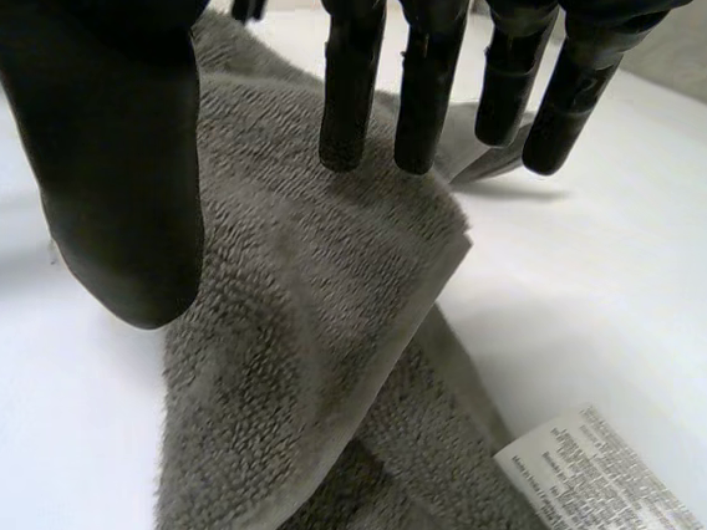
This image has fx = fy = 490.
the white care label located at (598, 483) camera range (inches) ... 7
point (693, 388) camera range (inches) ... 9
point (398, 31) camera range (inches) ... 29
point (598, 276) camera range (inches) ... 12
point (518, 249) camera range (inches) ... 12
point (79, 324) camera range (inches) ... 9
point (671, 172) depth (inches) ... 17
